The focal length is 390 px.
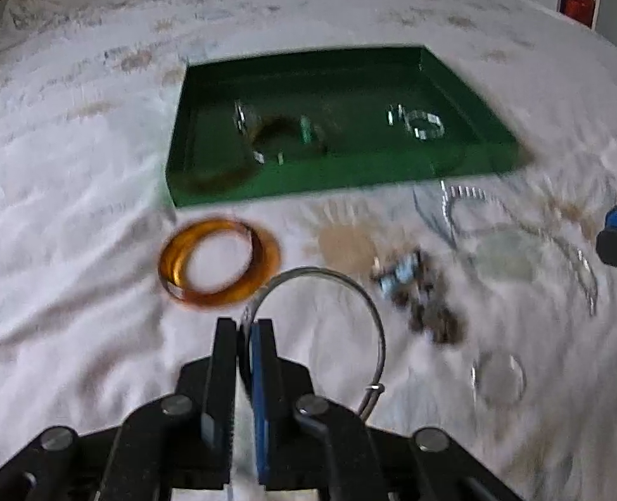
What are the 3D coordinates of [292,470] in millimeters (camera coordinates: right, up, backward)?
(-1, -40, -63)

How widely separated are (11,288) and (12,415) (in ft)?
0.358

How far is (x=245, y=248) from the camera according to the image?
0.270 metres

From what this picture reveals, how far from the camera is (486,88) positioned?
414mm

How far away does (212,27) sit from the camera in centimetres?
58.2

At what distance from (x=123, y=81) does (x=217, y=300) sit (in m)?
0.392

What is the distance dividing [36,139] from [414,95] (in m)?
0.455

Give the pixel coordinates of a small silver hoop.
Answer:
(498,376)

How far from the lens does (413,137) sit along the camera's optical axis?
0.350m

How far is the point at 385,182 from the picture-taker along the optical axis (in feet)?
1.003

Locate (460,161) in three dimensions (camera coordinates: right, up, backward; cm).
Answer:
(12.8, 7.1, -30.2)

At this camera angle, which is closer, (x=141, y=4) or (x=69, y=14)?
(x=141, y=4)

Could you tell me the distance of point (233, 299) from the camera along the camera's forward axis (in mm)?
242

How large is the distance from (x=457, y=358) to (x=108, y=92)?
499 mm

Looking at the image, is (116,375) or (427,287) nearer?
(116,375)

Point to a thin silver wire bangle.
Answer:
(377,313)

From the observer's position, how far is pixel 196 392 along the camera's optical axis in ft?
0.258

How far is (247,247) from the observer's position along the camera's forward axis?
26.9 cm

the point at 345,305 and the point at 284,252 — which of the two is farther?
the point at 284,252
